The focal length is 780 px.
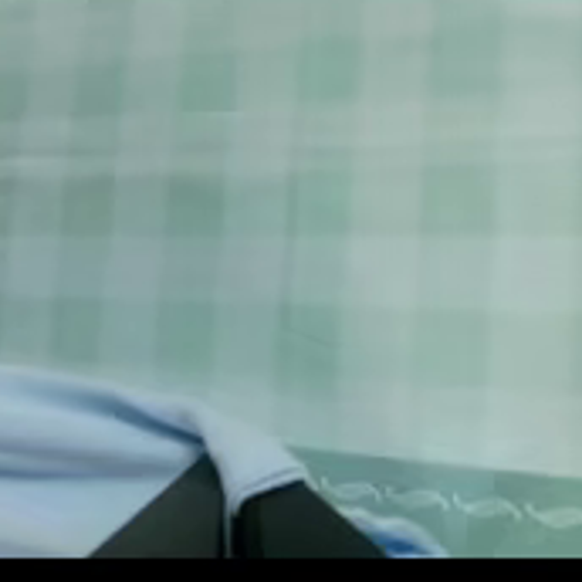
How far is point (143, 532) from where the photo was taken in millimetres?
137

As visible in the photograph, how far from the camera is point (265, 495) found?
159mm

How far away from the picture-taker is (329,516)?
149mm

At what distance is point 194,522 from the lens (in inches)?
5.60
